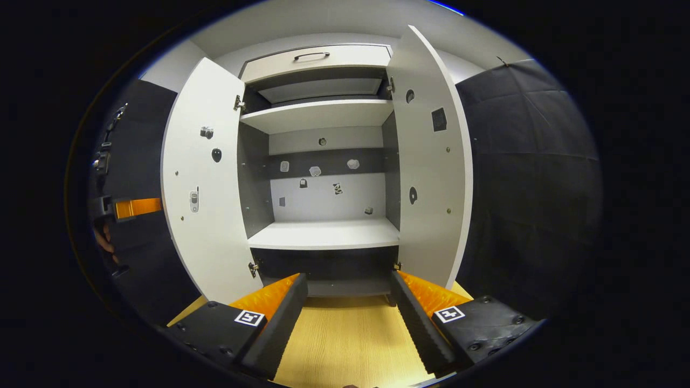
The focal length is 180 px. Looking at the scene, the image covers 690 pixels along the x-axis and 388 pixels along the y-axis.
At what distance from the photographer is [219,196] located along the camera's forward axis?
35.6cm

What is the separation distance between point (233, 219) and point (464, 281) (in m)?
1.222

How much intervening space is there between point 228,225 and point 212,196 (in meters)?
0.106

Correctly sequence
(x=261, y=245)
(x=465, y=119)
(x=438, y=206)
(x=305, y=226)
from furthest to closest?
(x=305, y=226), (x=261, y=245), (x=438, y=206), (x=465, y=119)

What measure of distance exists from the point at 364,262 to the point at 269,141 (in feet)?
2.372

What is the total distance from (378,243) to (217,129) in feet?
1.869

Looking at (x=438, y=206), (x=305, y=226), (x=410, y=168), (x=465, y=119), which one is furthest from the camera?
(x=305, y=226)

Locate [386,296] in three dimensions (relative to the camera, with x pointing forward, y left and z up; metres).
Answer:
(0.568, -0.159, -0.442)

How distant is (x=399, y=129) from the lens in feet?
1.304

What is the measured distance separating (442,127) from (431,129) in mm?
37

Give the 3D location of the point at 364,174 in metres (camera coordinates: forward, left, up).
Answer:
(0.701, -0.076, 0.111)

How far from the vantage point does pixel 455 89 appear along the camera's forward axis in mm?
154

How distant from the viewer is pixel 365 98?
65.6 centimetres

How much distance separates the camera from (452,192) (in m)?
0.206

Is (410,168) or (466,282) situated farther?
(466,282)

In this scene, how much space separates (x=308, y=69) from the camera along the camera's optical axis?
38.6cm

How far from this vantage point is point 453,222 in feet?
0.669

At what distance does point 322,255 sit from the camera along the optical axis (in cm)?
72.9

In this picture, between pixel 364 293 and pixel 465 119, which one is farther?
pixel 364 293

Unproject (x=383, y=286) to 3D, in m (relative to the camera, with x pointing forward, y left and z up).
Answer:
(0.503, -0.126, -0.337)

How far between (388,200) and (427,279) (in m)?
0.430

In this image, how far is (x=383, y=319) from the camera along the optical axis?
1.444ft

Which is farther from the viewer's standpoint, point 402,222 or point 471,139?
point 471,139
